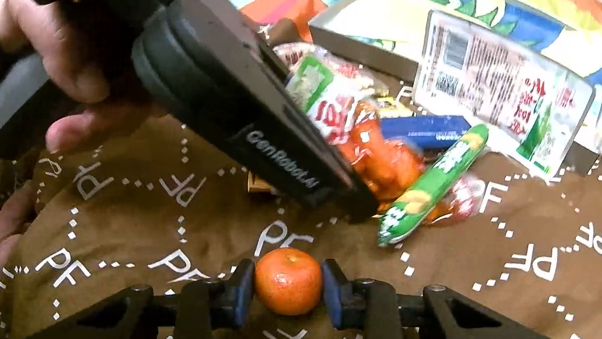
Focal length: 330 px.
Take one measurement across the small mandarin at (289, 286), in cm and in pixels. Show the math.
Physical span ≈ 2.9 cm
Edge pixels: (289, 247), (289, 316)
Apparent span = 316 − 247 = 69 px
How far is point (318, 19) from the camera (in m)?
0.37
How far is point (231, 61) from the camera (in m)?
0.08
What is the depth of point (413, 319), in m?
0.09
